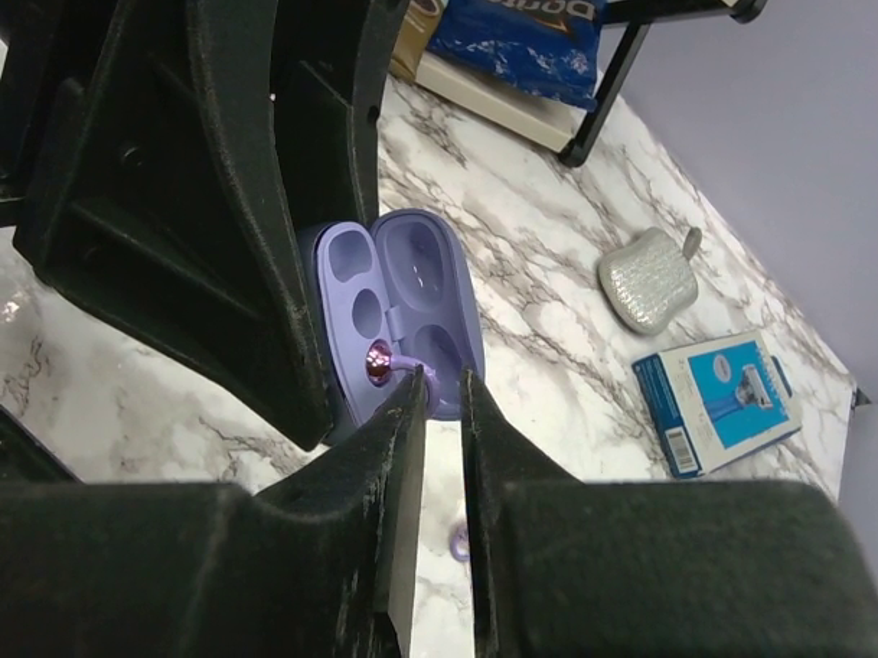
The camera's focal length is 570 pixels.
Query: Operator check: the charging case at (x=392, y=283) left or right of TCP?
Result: left
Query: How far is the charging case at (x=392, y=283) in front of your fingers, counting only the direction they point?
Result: 1 inch
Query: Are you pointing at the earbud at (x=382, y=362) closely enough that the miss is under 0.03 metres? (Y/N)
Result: Y
